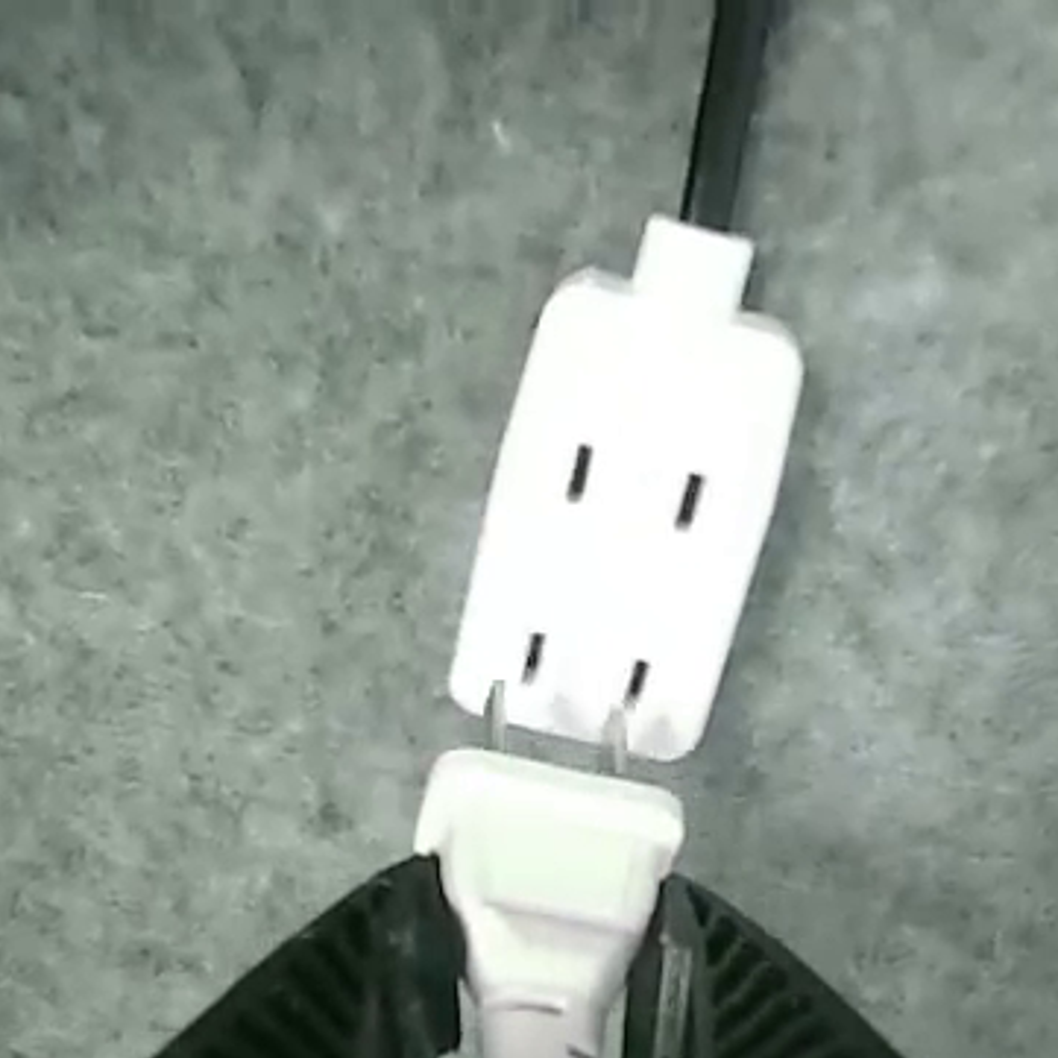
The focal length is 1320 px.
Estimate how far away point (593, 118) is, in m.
0.144
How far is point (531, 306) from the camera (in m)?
0.154
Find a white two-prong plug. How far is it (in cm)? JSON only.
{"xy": [540, 848], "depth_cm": 12.8}
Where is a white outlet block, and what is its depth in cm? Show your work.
Location: (637, 540)
Opposite edges: (568, 736), (702, 229)
Size in pixels = sqrt((702 - 568)**2 + (736 - 229)**2) = 524 px
Actual size ~ 5.4 cm
Distance from the camera = focal length * actual size / size in pixels = 1320 * 5.4 / 524 = 13.6 cm
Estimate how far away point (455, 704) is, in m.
0.181
